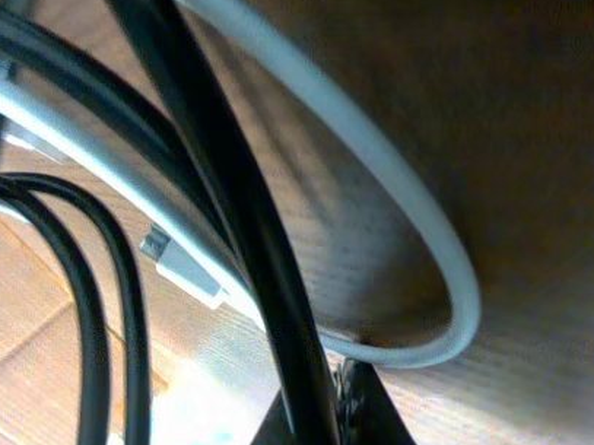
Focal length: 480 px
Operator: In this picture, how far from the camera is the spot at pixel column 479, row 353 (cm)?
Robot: The distance from the camera to the spot at pixel column 479, row 353 is 6.5cm.
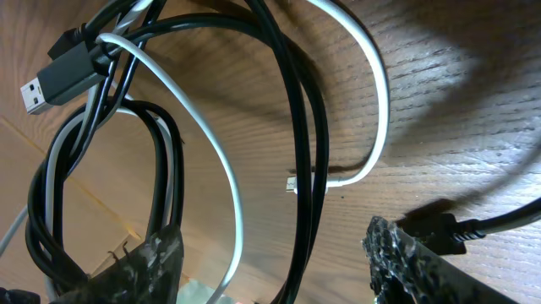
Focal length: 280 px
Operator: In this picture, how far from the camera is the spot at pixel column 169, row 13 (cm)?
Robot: The distance from the camera to the spot at pixel column 169, row 13 is 11.0cm.
